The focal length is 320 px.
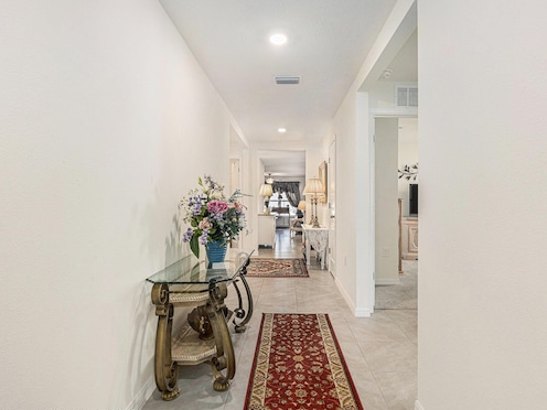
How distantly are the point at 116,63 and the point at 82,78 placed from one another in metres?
0.33

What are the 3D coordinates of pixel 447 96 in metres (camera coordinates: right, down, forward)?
(0.79, -0.50, 1.41)

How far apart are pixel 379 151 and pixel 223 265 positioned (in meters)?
3.18

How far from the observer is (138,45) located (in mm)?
1849

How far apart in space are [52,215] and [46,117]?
0.35 metres

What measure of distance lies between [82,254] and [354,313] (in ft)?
9.19

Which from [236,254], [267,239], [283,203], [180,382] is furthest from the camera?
[283,203]

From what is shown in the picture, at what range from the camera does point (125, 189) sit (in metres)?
1.73

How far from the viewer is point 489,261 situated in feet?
3.60

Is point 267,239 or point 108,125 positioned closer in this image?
point 108,125

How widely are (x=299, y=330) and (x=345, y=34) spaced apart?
103 inches

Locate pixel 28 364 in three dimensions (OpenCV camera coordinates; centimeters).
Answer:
(-79, 52, 108)

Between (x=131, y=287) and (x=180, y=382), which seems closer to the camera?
(x=131, y=287)

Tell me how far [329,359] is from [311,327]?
2.08 ft

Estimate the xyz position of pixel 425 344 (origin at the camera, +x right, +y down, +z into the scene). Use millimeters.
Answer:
(806, 740, 1656)

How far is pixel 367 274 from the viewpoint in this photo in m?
3.37

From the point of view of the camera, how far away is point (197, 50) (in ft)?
9.12

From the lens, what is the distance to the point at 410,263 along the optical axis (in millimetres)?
6373

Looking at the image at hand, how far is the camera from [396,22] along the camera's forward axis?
206 centimetres

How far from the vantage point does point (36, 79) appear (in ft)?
3.66

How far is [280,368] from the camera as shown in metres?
2.32

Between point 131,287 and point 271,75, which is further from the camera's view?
point 271,75

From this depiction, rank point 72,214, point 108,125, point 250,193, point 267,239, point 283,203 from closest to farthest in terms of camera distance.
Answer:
point 72,214 → point 108,125 → point 250,193 → point 267,239 → point 283,203
